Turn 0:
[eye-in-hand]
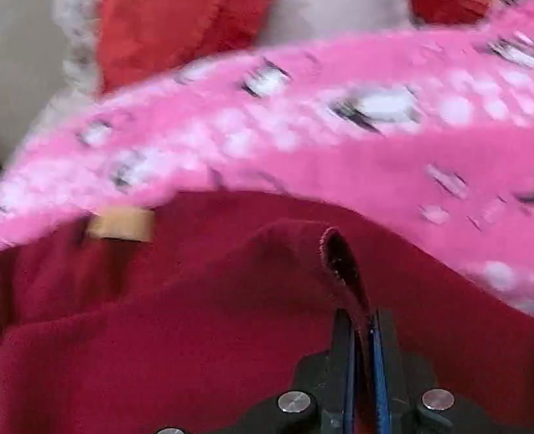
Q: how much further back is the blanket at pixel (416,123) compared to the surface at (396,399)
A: The blanket at pixel (416,123) is 124mm farther back.
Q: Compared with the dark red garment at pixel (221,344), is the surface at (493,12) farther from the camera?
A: yep
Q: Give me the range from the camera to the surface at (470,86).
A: Roughly 202mm from the viewpoint.
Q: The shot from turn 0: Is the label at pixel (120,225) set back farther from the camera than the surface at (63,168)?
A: nope
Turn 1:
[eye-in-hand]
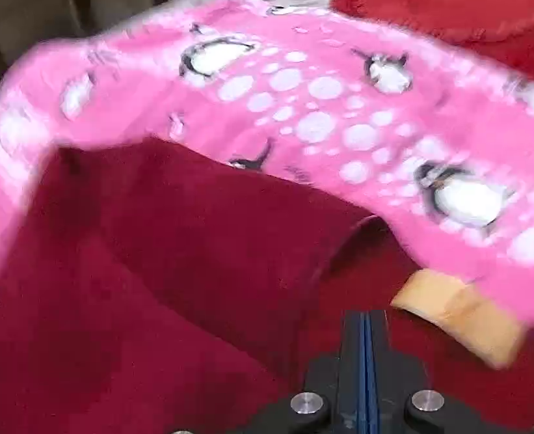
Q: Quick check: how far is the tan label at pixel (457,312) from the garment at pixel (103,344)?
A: I get 148mm.
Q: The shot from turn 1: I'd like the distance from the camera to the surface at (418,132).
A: Maybe 216mm.
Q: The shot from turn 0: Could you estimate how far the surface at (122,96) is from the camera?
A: 428mm.
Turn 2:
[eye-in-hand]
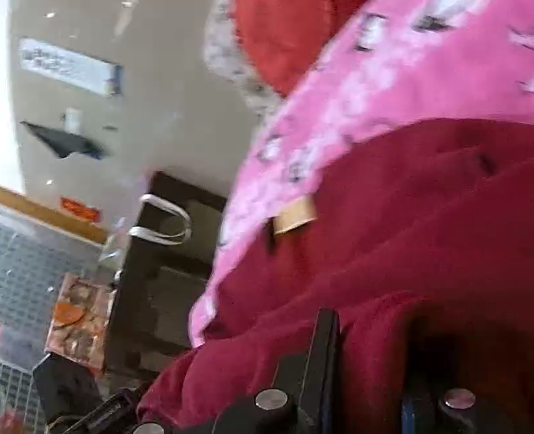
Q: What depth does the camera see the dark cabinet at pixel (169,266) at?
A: It's 2615mm away.
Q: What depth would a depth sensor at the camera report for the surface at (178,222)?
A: It's 1896mm away.
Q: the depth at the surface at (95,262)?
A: It's 2500mm away.
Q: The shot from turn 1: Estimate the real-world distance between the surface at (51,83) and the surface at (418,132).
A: 312mm or so.
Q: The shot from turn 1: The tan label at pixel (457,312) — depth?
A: 122mm or so.
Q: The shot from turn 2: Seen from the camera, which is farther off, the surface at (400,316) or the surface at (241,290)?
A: The surface at (241,290) sits farther back.
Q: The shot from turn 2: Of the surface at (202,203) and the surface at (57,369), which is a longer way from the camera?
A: My answer is the surface at (202,203).
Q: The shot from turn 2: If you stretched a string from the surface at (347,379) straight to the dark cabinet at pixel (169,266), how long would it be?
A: Roughly 2632mm in a straight line.
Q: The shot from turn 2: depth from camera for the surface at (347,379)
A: Roughly 87mm from the viewpoint.
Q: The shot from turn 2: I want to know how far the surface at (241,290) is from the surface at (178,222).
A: Straight line: 1589mm.
